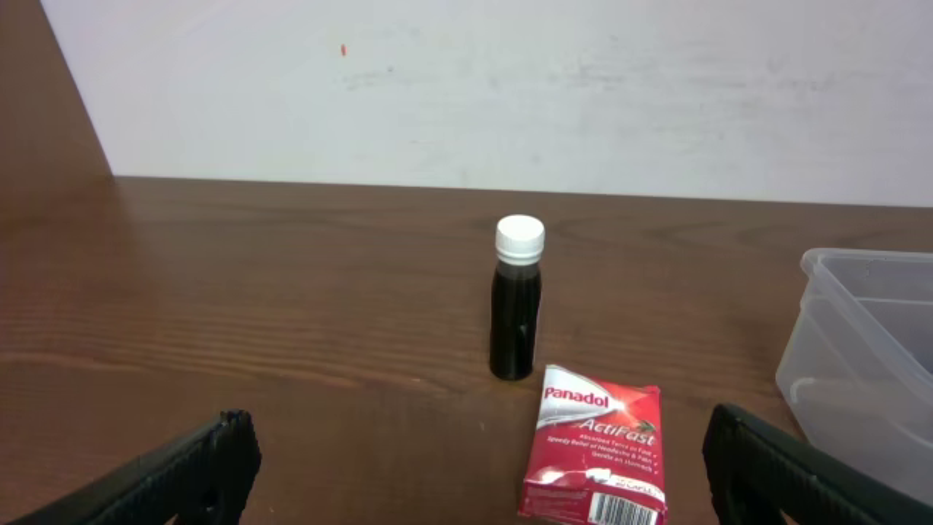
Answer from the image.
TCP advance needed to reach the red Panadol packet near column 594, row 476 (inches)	3.6
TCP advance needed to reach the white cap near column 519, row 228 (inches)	7.8
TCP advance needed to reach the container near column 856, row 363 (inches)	5.1
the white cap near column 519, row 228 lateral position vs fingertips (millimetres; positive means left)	-31
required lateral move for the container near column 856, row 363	right
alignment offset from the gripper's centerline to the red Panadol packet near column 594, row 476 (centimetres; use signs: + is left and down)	[-6.2, 12.4]
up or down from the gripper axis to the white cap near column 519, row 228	down
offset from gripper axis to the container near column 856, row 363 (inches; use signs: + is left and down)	[-8.1, 3.4]
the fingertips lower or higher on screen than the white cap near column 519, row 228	lower
